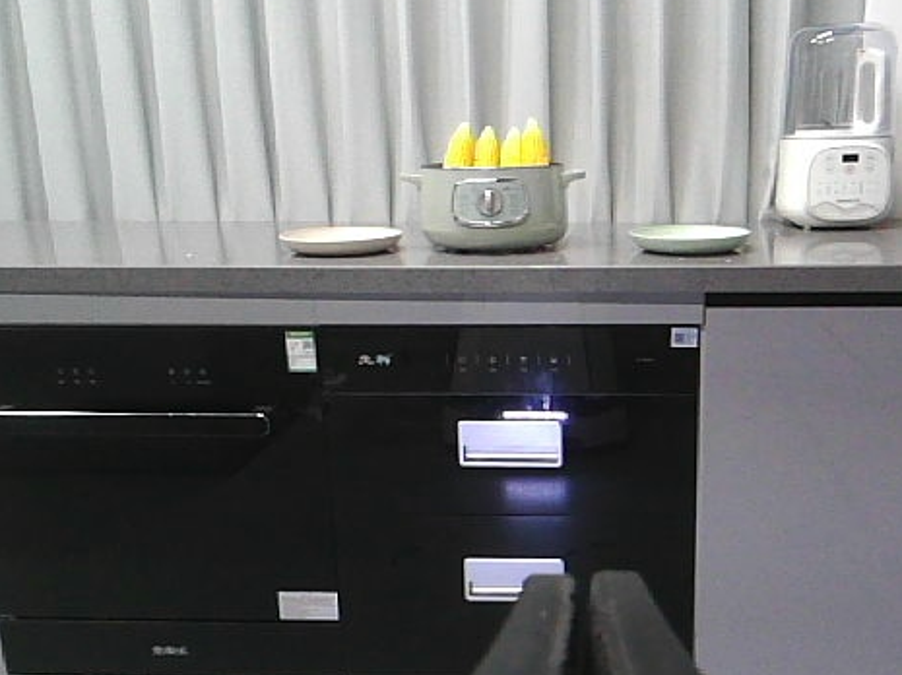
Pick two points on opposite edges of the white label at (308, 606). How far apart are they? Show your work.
Physical size ≈ 10.1 cm
Edges: (278, 606), (338, 606)
Size in pixels = 338 - 278 = 60 px
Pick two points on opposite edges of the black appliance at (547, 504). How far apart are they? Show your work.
Physical size ≈ 57.9 cm
Edges: (334, 504), (693, 504)
Size in pixels = 693 - 334 = 359 px
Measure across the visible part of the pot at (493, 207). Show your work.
Physical size ≈ 12.8 cm
Edges: (493, 168), (494, 252)
Size in pixels = sqrt((494 - 493)^2 + (252 - 168)^2) = 84 px
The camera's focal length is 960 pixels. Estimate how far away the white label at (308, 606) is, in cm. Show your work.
Distance = focal length * physical size / size in pixels = 960 * 10.1 / 60 = 161.6 cm
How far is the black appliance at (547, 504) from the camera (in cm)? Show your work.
Distance = focal length * physical size / size in pixels = 960 * 57.9 / 359 = 154.8 cm
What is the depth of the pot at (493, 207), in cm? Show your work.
Distance = focal length * physical size / size in pixels = 960 * 12.8 / 84 = 146.3 cm
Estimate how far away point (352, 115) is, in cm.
198.6
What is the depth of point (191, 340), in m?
1.495
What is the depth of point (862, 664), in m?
1.608
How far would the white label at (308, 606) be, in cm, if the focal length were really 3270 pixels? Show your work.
Distance = focal length * physical size / size in pixels = 3270 * 10.1 / 60 = 550.5 cm
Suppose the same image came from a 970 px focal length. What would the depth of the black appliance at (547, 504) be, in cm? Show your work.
Distance = focal length * physical size / size in pixels = 970 * 57.9 / 359 = 156.4 cm
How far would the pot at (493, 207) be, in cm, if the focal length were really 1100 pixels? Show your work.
Distance = focal length * physical size / size in pixels = 1100 * 12.8 / 84 = 167.6 cm
